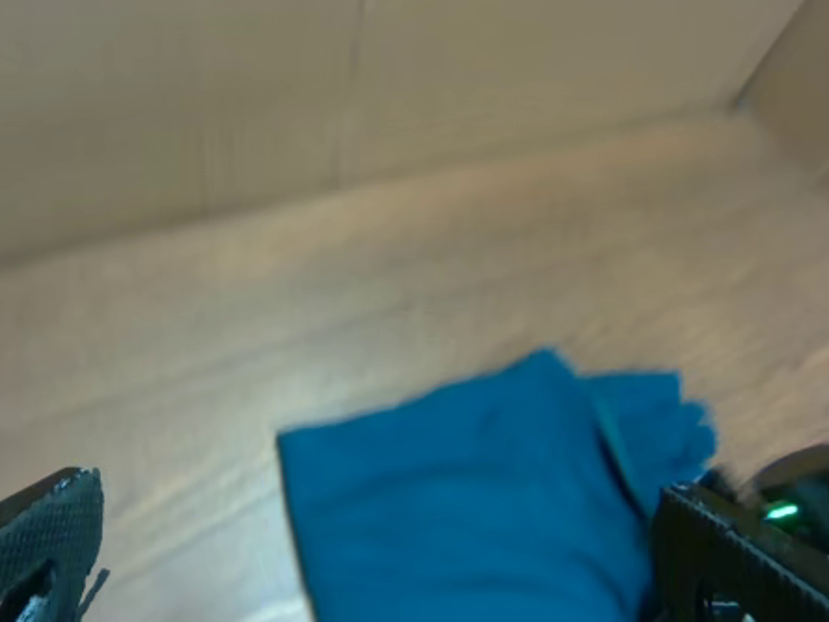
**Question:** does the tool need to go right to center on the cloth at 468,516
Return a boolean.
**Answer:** True

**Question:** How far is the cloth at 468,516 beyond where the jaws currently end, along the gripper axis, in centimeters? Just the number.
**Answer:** 28.4

